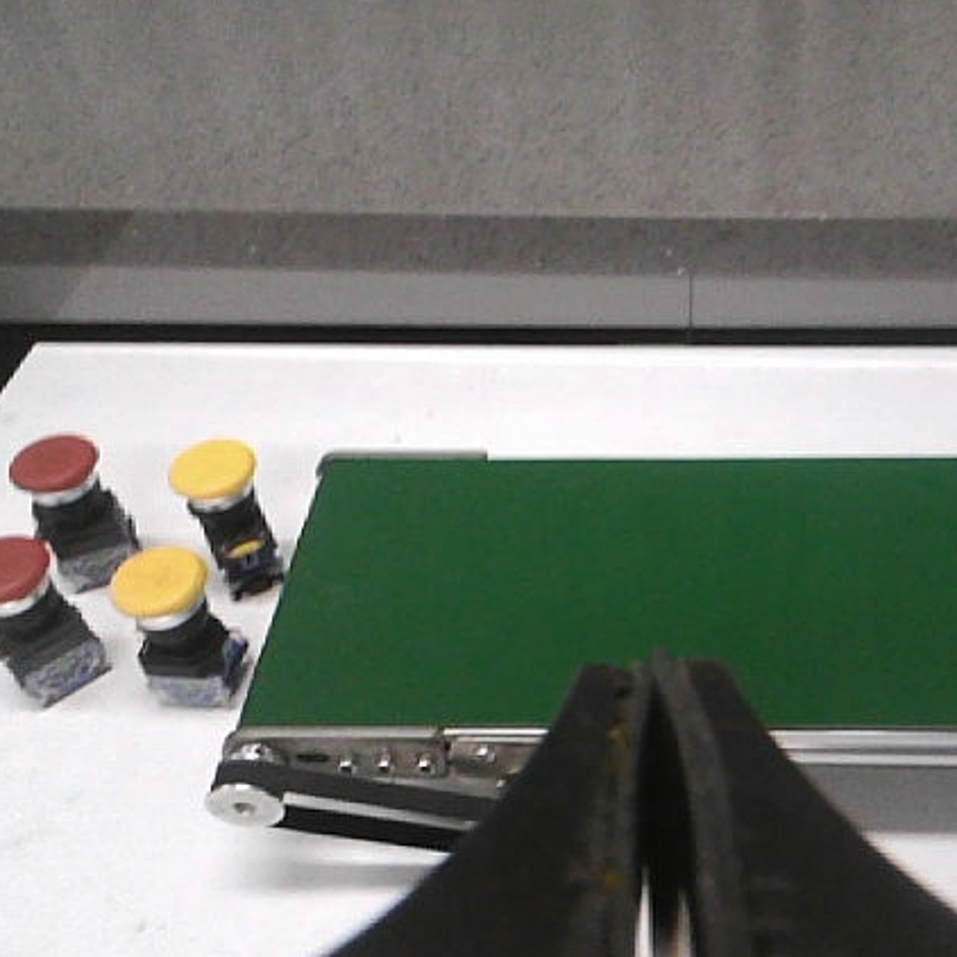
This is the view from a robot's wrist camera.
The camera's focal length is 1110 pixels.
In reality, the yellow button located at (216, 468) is 3.7 centimetres wide.
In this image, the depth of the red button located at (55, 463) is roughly 51.0 centimetres.
